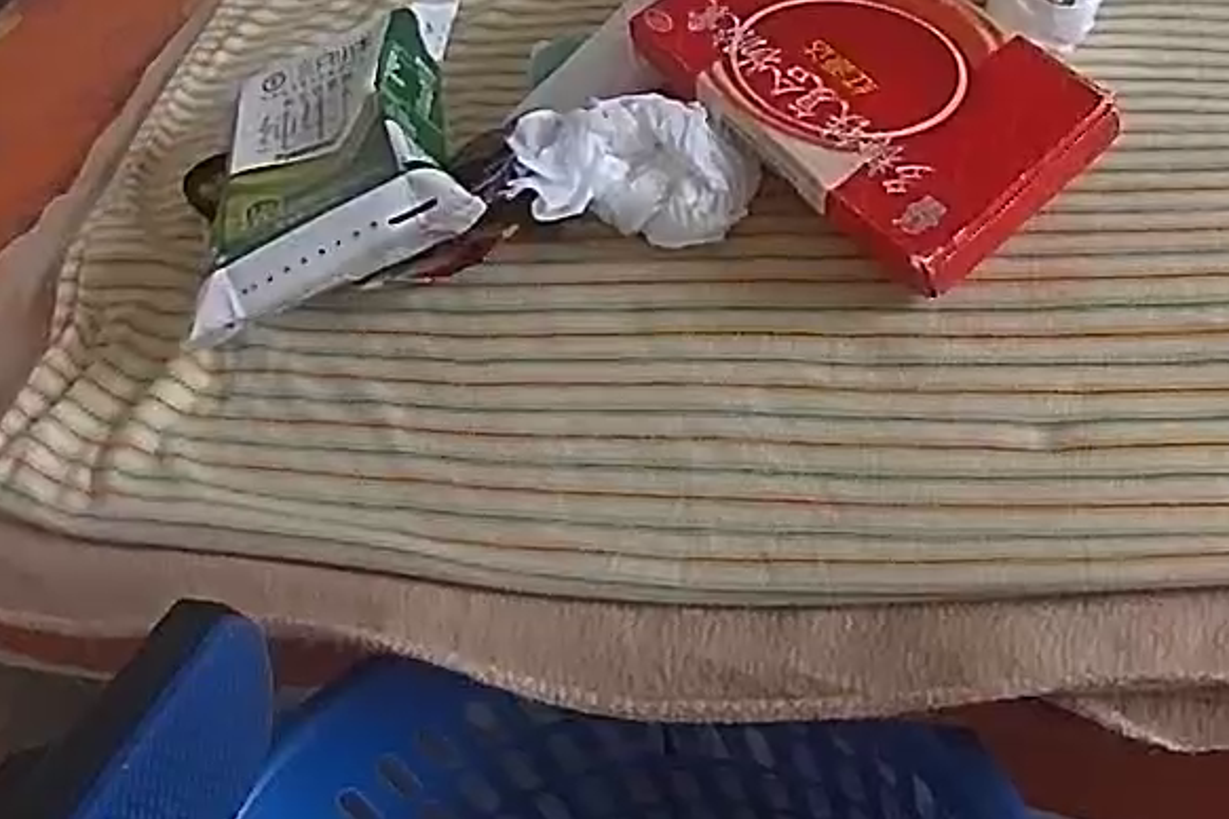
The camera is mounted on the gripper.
gripper aperture needed for the crumpled white tissue in cm?
Answer: 4.2 centimetres
I need the actual distance from the red flat box at (885, 100) to the crumpled white tissue at (636, 167), not the on-screen one. (in cm)
Answer: 7.5 centimetres
How long is the crumpled white tissue, as best you can tell in cm?
Answer: 7.3 centimetres
How much distance separates the camera from the red flat box in cm?
Answer: 36.6 centimetres
